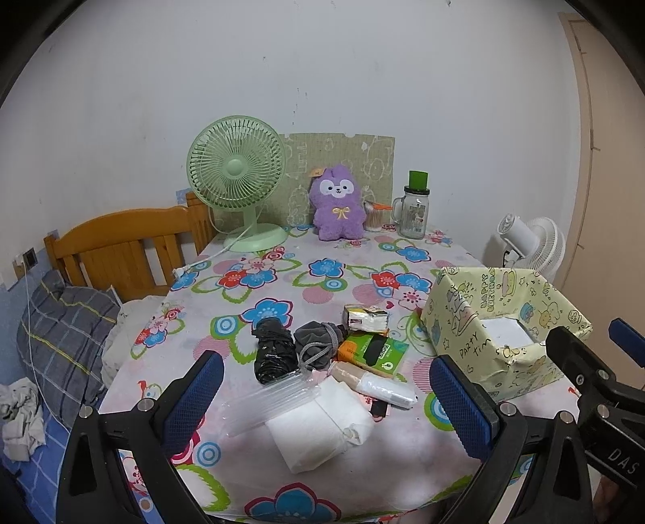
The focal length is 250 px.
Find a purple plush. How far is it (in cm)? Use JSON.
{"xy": [334, 193], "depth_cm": 61.2}
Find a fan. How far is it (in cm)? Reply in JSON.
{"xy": [236, 159], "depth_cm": 43.0}
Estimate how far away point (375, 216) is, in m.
0.67
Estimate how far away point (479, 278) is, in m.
0.29
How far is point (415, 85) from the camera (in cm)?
54.3
